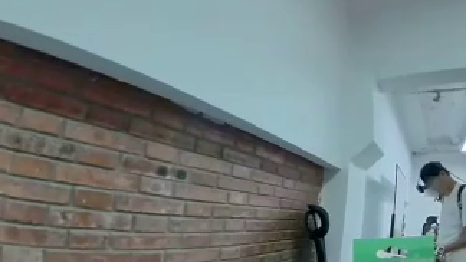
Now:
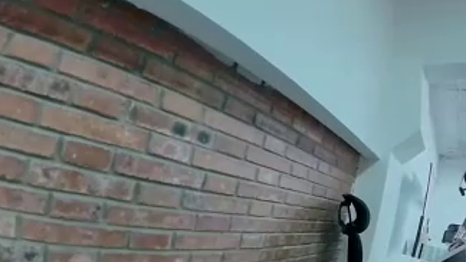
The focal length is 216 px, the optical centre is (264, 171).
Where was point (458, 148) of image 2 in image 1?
[429, 144]
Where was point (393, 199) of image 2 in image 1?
[358, 202]
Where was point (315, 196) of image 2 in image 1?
[283, 209]
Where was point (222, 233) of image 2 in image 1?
[204, 249]
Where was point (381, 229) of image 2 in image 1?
[350, 230]
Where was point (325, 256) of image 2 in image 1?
[301, 260]
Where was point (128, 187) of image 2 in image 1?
[127, 220]
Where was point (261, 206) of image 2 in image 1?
[234, 223]
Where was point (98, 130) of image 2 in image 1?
[100, 179]
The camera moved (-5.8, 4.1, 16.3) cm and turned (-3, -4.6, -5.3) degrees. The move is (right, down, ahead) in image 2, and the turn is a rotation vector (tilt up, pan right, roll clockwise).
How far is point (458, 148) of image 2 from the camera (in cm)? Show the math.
Match in image 1: (429, 144)
Lens distortion: too large to triangulate
Depth by eye ≈ 439.4 cm
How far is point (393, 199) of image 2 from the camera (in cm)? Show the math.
Match in image 1: (358, 202)
Lens distortion: too large to triangulate
Depth by eye ≈ 131.8 cm
